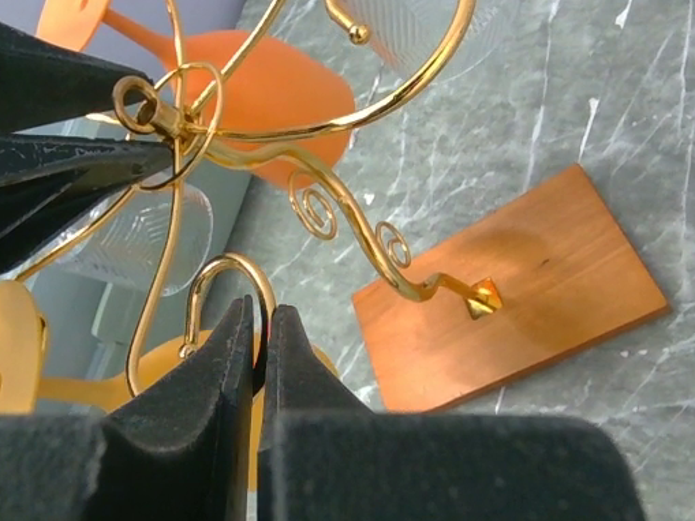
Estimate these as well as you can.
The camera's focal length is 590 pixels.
I'd like the distance from the camera to pixel <138, 12>.
Answer: 72.2 cm
Of pixel <455, 270> and pixel <53, 86>, which is a longer way from the camera?
Answer: pixel <455, 270>
Distance of pixel <138, 12> relative to pixel <560, 272>?
Answer: 60.1 cm
Camera-wise, pixel <314, 513> or pixel <560, 272>, which is closer?
Answer: pixel <314, 513>
Determine whether pixel <437, 344> is located at a distance greater than 29 cm from the camera.
Answer: yes
Tell me the distance from the viewpoint to pixel <499, 379>.
Answer: 43.9 cm
distance pixel <53, 86> and pixel <455, 270>
Answer: 34.6 cm
What's the spatial distance between pixel <437, 344> and pixel <499, 379>?
Answer: 5.5 cm
